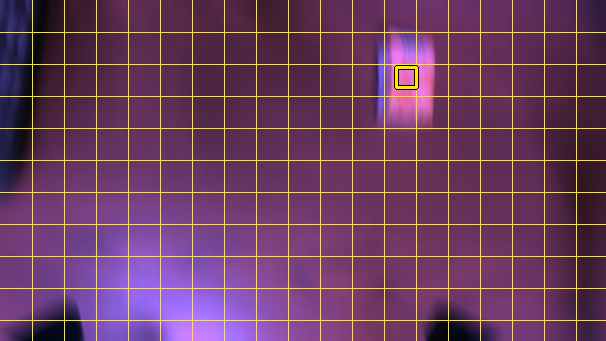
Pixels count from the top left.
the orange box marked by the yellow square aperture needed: 2.2 inches
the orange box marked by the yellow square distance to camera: 14.0 inches
